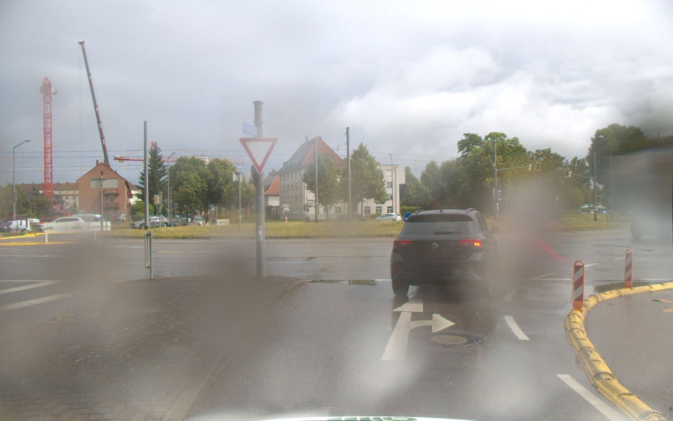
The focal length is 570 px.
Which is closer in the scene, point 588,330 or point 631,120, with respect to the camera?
point 588,330

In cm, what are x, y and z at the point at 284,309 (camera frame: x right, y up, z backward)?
(-93, -157, -915)

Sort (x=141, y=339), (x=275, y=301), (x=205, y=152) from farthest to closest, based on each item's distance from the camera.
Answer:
(x=205, y=152) → (x=275, y=301) → (x=141, y=339)

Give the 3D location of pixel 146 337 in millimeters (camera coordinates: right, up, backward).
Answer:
(-2207, -1396, -6379)

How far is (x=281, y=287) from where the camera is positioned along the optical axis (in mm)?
10936

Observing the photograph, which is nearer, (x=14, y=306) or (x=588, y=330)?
(x=588, y=330)

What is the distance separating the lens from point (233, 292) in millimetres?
10099

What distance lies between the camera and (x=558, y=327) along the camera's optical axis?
27.2 ft

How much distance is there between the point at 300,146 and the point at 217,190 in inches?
77.2

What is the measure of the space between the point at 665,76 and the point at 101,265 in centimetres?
1600

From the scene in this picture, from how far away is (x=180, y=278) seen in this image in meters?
12.7

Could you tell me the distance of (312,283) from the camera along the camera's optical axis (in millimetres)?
12005

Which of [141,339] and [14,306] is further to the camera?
[14,306]

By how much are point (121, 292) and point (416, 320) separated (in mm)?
5656

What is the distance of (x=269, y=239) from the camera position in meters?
27.6

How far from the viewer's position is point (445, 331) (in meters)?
9.37

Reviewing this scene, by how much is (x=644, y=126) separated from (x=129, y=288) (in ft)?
32.3

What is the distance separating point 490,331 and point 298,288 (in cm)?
396

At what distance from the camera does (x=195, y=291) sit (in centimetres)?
1035

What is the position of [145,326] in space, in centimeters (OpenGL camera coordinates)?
(-246, -142, -708)

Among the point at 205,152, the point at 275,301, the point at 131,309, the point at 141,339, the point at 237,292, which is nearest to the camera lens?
the point at 141,339

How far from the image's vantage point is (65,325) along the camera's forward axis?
724 cm

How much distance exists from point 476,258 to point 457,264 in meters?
0.34
